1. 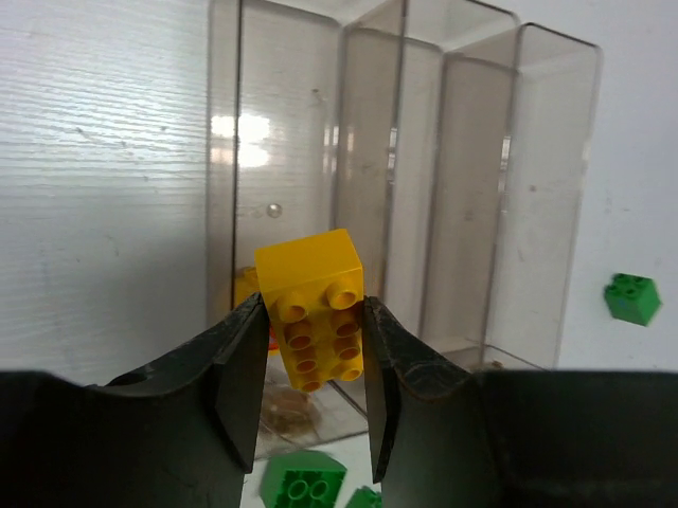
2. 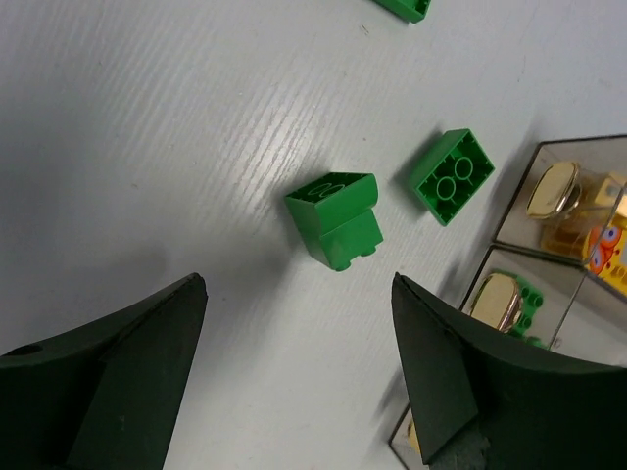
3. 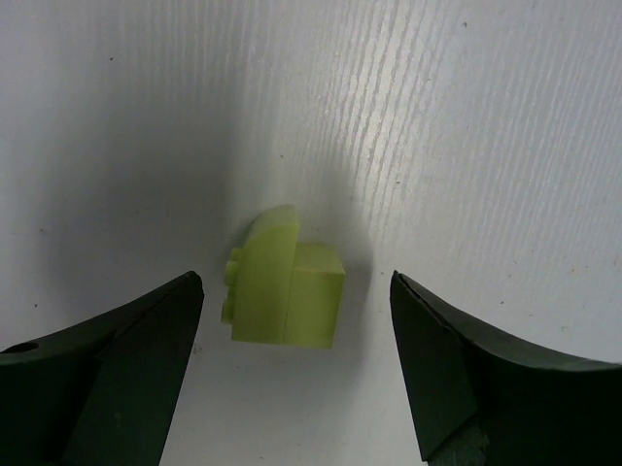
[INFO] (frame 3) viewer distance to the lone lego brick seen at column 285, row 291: 13.6 centimetres.
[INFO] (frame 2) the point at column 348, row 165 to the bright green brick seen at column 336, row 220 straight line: 5.1 centimetres.
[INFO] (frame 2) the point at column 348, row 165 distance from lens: 21.7 centimetres.
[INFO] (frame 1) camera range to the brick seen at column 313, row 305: 13.0 centimetres.
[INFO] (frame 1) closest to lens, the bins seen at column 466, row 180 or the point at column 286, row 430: The point at column 286, row 430.
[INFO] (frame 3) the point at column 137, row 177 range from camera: 15.1 centimetres.
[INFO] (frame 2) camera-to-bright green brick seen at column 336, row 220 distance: 17.9 centimetres.
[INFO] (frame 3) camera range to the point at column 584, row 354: 19.5 centimetres.
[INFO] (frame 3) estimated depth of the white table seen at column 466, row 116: 15.5 centimetres.
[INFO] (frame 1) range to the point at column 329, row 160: 25.5 centimetres.
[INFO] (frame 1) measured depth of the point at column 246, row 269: 23.8 centimetres.
